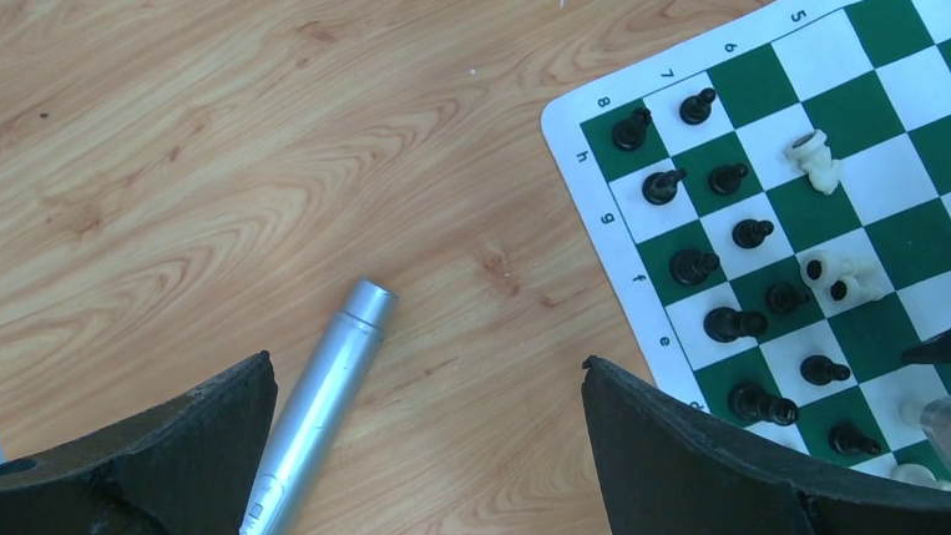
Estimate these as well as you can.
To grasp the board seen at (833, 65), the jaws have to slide right.
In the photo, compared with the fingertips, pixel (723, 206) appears higher.
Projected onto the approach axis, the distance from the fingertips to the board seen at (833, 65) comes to 0.200 m.
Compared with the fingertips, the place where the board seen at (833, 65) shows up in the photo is higher.
